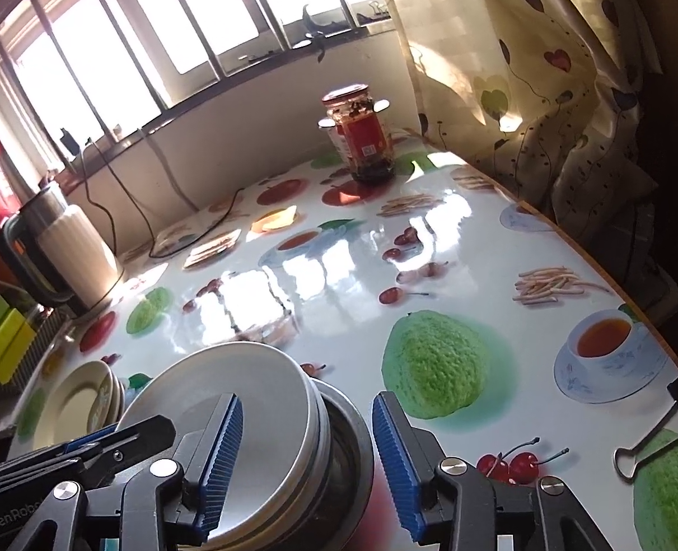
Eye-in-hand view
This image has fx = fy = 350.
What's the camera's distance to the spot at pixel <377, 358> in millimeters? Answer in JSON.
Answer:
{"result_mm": 243}
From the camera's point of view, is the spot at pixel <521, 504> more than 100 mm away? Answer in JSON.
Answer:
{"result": false}
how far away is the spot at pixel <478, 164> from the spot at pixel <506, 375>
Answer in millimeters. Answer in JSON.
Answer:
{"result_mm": 465}
